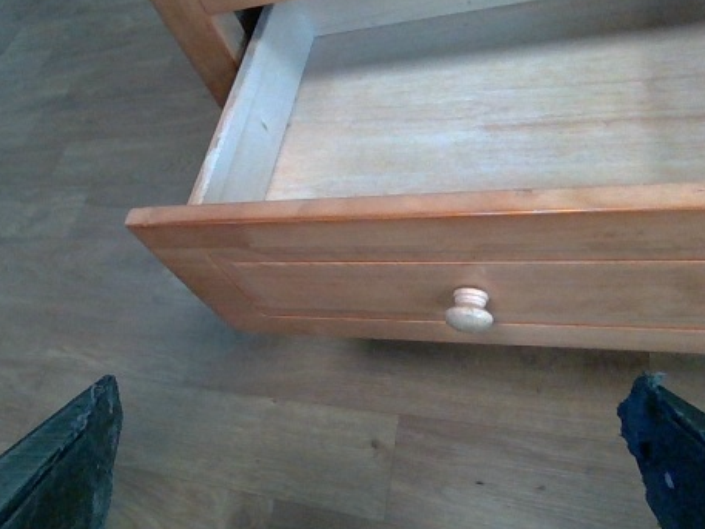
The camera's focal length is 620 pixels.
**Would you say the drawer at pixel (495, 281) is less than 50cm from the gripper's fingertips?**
Yes.

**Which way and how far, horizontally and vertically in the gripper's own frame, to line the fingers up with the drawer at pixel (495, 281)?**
Right: 8.6cm, then down: 10.0cm.

